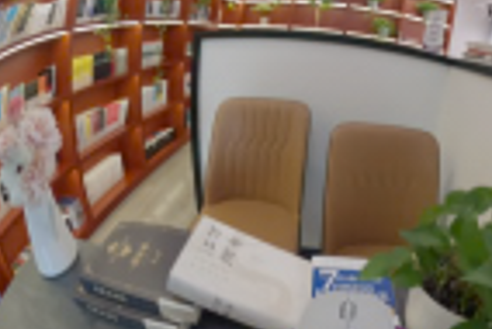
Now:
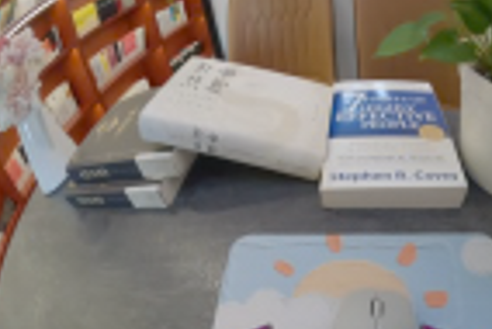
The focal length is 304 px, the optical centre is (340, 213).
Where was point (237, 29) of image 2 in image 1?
[218, 145]
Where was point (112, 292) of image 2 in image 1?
out of view
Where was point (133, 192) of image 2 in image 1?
[151, 324]
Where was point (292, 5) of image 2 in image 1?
[272, 134]
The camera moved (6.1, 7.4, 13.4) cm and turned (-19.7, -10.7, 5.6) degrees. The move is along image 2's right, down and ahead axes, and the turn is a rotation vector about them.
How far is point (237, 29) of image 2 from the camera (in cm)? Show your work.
Match in image 1: (218, 145)
Lens distortion: too large to triangulate
Depth: about 94.7 cm
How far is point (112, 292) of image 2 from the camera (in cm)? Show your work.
Match in image 1: out of view, so can't triangulate
Depth: about 25.2 cm
